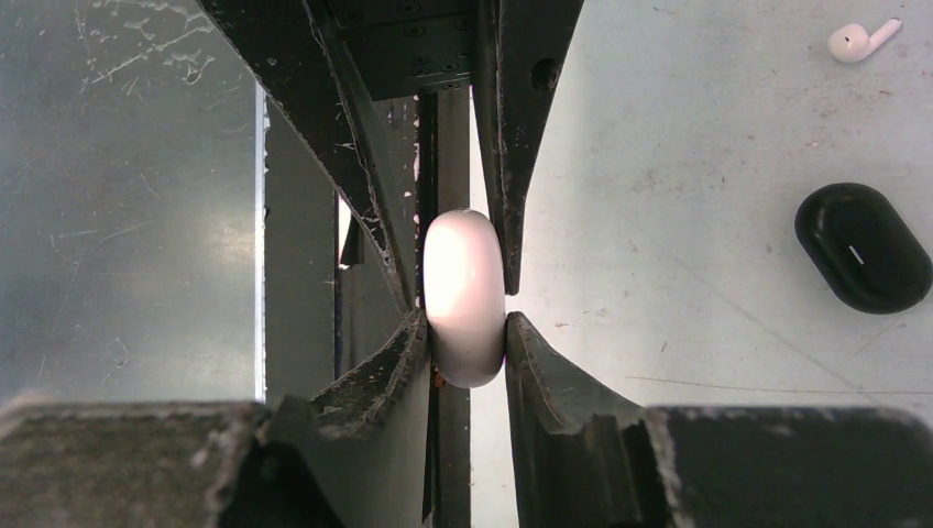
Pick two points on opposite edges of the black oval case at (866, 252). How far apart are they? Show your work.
Physical size ≈ 6.6 cm
Opposite edges: (820, 189), (906, 308)
Size in pixels = √((906 − 820)² + (308 − 189)²) = 147 px
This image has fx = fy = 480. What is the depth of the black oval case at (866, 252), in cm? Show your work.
Depth = focal length × physical size / size in pixels = 480 × 6.6 / 147 = 21.6 cm
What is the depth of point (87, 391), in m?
0.392
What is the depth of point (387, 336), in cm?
31.3
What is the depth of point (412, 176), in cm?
31.0
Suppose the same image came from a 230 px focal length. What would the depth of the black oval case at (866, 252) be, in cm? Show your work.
Depth = focal length × physical size / size in pixels = 230 × 6.6 / 147 = 10.3 cm
